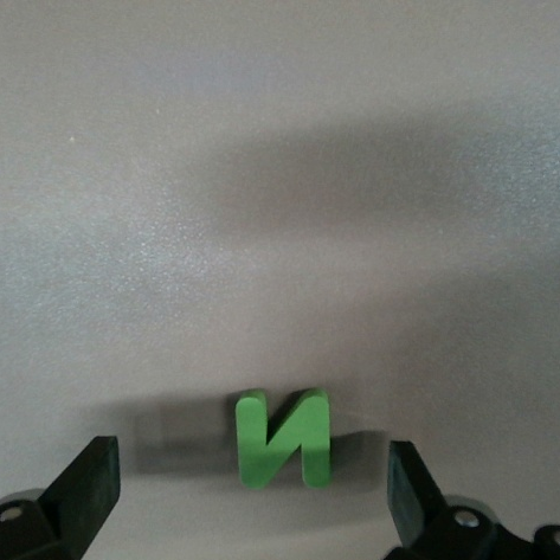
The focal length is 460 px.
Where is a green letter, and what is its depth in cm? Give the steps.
Position in the image: (304, 429)
Endpoints: (237, 438), (329, 438)
Apparent span = 329 − 237 = 92 px
Real span ≈ 3.0 cm
Depth = focal length × real span / apparent span = 460 × 3.0 / 92 = 15.0 cm
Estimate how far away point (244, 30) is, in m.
0.13
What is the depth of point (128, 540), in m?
0.16
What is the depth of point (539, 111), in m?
0.14
